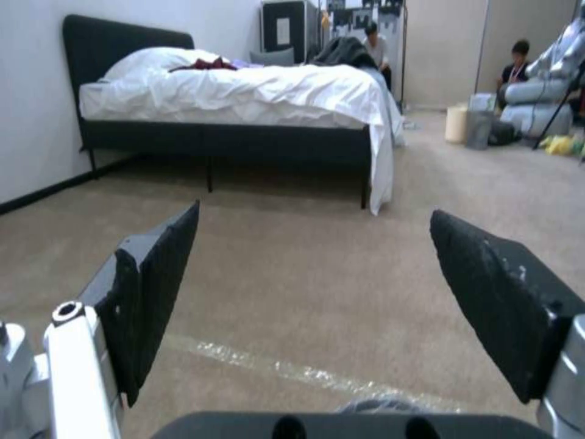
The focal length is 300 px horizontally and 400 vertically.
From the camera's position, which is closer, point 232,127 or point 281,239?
point 281,239

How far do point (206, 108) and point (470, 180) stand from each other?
1768 millimetres

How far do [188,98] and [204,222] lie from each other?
629 mm

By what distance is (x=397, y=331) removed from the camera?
89.1 cm

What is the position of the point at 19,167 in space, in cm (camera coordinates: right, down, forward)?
(-163.0, -22.9, 174.6)

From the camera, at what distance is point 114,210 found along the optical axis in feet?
5.547

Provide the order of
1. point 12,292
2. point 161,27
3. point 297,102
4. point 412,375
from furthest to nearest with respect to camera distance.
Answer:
point 161,27 > point 297,102 > point 12,292 > point 412,375

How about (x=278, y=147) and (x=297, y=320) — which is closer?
(x=297, y=320)

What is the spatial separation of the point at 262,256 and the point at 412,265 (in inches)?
24.00

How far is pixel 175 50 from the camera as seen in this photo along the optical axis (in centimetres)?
231.8

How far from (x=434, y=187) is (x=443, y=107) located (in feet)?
12.240

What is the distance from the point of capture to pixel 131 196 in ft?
6.148

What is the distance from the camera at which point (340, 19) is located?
4.793 meters

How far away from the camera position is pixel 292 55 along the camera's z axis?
4.499 m

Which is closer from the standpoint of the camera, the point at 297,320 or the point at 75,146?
the point at 297,320

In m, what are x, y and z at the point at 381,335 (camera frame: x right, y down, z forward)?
(0.267, 0.260, 0.878)

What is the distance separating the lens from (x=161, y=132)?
190.6cm

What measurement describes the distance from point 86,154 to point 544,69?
435.1 cm

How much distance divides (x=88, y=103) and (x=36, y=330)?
5.033 ft

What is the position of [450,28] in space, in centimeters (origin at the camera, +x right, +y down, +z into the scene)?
(250.0, -226.4, 463.2)

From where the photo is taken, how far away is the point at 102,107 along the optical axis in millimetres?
1982

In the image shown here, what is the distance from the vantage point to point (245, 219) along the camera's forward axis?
1560mm

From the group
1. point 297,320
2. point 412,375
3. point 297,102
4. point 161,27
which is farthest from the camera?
point 161,27
